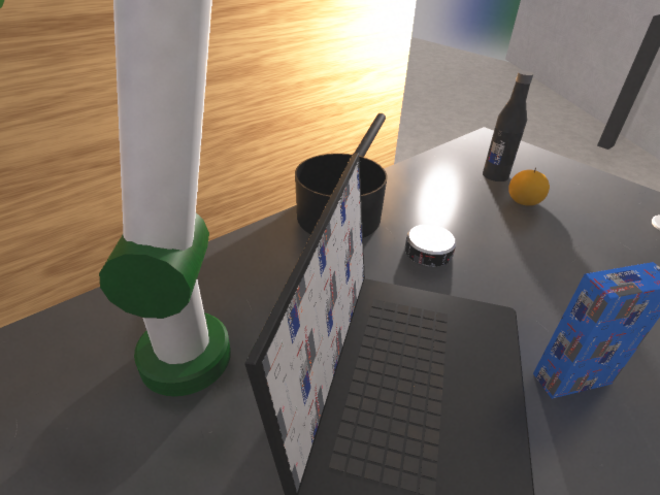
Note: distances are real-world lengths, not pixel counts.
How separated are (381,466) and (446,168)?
29.38 inches

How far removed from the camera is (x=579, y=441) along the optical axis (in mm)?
506

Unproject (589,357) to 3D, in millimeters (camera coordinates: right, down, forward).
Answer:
(302, 128, 508)

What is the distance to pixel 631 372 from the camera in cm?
58.6

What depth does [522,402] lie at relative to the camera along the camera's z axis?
0.531 m

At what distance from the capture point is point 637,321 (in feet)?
1.592

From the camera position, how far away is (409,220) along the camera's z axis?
860 mm

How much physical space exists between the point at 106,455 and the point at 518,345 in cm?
52.6

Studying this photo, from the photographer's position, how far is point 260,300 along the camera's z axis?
671 mm

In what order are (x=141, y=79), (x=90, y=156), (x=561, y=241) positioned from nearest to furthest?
(x=141, y=79) < (x=561, y=241) < (x=90, y=156)

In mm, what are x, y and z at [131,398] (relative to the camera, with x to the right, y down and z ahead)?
(-242, 184, 532)

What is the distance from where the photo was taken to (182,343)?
20.25 inches

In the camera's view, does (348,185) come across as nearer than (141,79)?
No

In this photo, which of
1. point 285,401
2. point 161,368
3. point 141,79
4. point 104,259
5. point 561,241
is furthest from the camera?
point 104,259

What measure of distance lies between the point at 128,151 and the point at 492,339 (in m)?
0.509

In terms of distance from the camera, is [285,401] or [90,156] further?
[90,156]

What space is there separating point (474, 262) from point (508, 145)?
0.333 metres

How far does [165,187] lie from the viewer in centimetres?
38.5

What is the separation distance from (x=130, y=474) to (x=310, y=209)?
47.4cm

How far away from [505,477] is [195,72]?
0.491 meters

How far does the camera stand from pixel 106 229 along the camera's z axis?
0.986 metres

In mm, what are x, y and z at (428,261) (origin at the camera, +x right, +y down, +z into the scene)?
(166, 23, 736)
